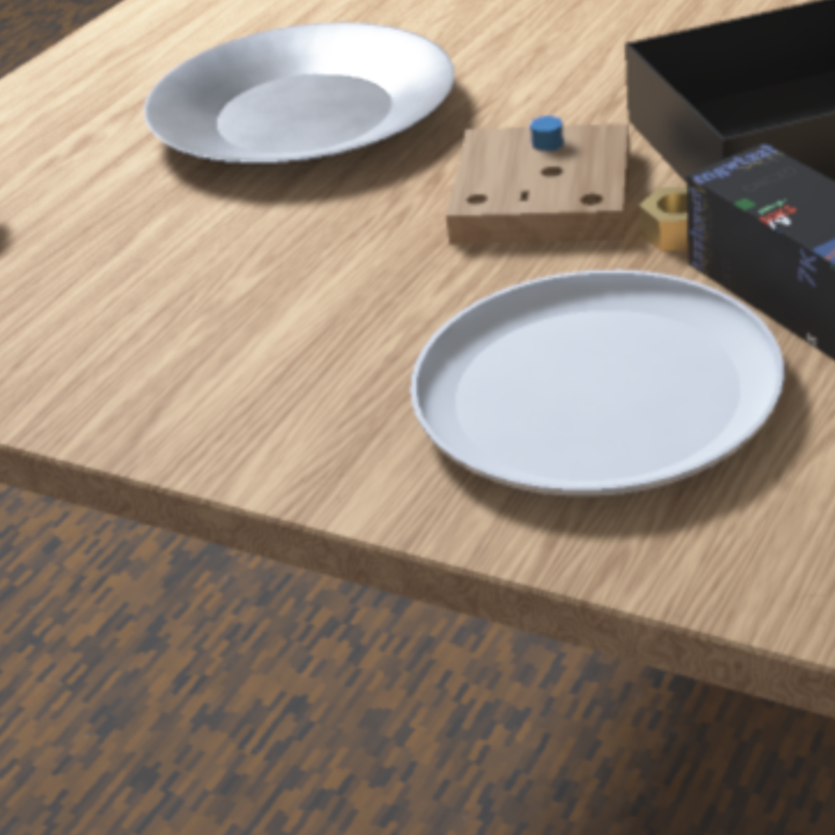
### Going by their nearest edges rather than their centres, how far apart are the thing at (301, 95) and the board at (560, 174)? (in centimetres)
3 centimetres

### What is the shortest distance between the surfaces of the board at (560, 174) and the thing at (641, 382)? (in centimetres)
6 centimetres

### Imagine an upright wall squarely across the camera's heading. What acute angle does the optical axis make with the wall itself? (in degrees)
54 deg

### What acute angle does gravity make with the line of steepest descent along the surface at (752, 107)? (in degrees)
90 deg

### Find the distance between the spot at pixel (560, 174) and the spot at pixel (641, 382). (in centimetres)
20 centimetres

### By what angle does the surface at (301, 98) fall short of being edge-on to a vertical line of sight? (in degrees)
90 deg

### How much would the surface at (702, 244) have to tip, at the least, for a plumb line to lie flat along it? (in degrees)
0 deg

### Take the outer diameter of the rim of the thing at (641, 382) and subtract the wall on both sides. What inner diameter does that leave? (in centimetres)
18 centimetres

